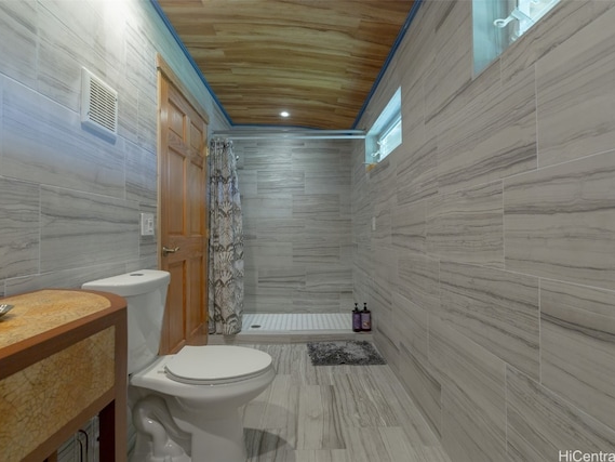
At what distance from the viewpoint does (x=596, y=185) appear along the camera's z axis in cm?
73

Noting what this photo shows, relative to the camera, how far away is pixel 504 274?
1053 millimetres

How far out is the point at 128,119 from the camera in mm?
1524

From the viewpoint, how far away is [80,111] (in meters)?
1.17

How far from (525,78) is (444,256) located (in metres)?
0.78

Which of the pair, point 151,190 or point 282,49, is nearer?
point 151,190

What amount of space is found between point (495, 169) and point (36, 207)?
1.53 meters

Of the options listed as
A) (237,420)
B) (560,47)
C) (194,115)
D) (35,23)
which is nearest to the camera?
(560,47)

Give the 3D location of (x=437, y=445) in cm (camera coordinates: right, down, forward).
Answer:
(63, 104, 154)

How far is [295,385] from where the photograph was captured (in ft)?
7.04

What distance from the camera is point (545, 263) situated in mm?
879

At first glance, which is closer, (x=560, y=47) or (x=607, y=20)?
(x=607, y=20)

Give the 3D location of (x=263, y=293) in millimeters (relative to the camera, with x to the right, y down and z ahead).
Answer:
(-551, 776, 3873)

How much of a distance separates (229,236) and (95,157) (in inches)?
67.8

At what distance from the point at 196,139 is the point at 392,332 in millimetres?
2190

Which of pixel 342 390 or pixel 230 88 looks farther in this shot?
pixel 230 88

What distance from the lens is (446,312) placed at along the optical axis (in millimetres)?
1447

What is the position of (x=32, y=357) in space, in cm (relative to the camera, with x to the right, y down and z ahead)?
(-48, 22, 54)

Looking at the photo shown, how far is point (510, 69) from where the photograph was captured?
1.02 meters

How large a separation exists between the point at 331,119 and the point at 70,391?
3.40m

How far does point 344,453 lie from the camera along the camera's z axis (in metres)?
1.49

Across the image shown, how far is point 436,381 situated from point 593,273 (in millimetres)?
1058

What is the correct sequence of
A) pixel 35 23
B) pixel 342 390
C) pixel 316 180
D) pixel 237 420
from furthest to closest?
1. pixel 316 180
2. pixel 342 390
3. pixel 237 420
4. pixel 35 23
